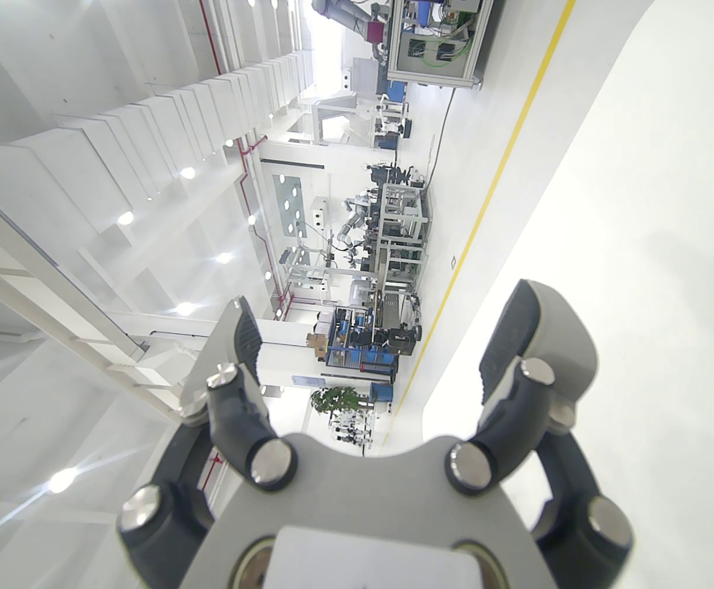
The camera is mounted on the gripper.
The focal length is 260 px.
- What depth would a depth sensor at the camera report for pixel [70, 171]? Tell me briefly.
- From the viewpoint of this photo, pixel [70, 171] is 246 cm away.
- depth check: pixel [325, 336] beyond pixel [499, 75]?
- Yes
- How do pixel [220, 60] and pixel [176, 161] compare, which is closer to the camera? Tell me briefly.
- Comparing pixel [220, 60] with pixel [176, 161], the nearer to the camera is pixel [176, 161].
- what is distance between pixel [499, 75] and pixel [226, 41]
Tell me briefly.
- As the crow flies, pixel [499, 75] to pixel [226, 41] is 426 cm.
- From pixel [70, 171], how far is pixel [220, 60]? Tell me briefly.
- A straight line from pixel [70, 171] to pixel [220, 60] would be 308 cm long.
